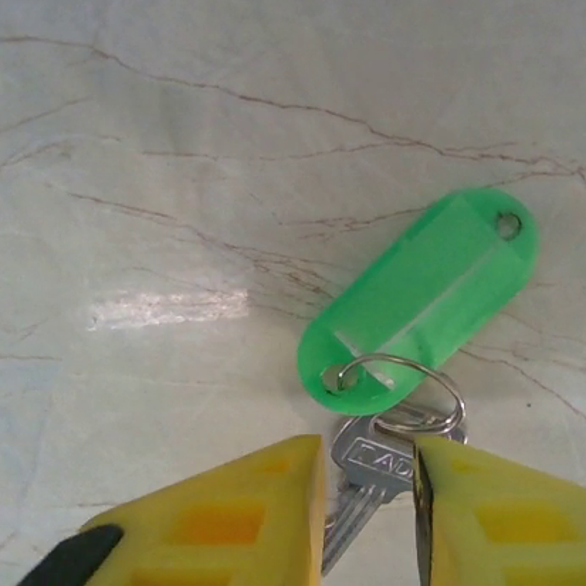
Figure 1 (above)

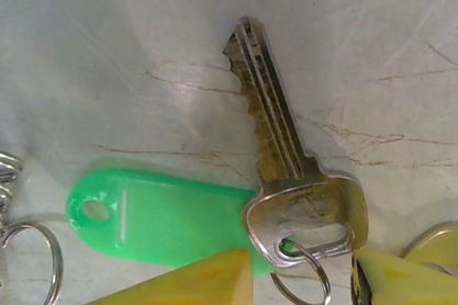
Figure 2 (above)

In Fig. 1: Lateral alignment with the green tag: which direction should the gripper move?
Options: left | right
right
